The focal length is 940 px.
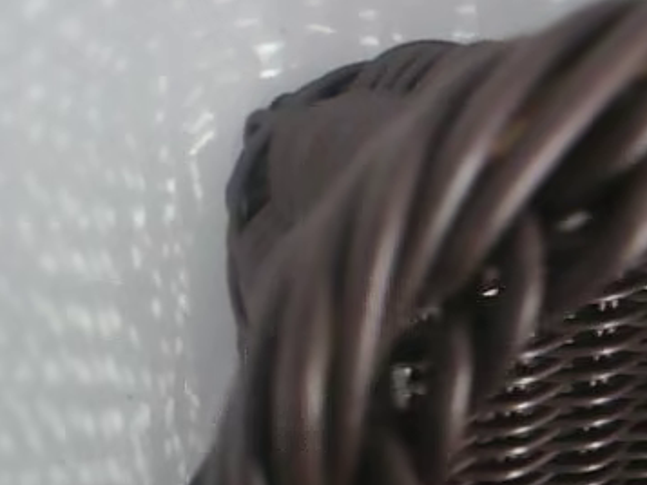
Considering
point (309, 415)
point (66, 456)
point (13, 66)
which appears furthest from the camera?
point (66, 456)

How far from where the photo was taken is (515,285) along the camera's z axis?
61 mm

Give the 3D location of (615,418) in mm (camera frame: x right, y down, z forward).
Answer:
(61, 37, 196)

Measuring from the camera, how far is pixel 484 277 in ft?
0.20

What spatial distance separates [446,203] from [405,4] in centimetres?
11.5

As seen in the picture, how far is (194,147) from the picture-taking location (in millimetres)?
160

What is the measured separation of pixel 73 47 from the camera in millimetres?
147

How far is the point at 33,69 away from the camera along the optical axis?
0.478ft

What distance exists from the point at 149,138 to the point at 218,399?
0.05 metres

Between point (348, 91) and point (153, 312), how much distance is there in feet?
0.17

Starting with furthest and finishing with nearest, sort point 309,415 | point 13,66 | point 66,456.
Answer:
1. point 66,456
2. point 13,66
3. point 309,415

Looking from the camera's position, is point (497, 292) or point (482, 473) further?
point (482, 473)

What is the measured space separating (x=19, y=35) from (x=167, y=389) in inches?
2.70

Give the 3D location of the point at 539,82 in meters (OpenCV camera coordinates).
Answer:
(0.014, -0.010, 0.061)

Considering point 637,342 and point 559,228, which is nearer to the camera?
point 559,228

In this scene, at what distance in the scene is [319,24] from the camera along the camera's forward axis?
6.32 inches

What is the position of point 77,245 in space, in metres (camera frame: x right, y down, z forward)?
(-0.042, 0.000, 0.158)

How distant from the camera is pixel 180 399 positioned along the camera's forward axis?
0.18 metres

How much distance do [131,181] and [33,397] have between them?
0.04 metres

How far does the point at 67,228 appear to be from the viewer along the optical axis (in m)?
0.16

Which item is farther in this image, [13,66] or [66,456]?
[66,456]

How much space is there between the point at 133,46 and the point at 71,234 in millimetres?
33

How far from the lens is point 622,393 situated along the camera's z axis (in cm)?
19.5
